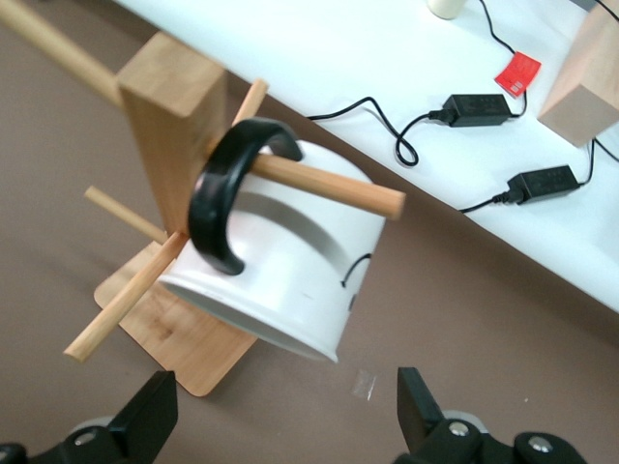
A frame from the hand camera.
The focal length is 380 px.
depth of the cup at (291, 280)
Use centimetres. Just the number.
15.1
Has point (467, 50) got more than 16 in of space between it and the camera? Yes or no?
yes
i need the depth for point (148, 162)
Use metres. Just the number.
0.158
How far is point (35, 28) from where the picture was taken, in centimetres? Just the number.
12.8
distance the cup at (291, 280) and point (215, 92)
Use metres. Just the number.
0.075
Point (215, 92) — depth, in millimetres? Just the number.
128
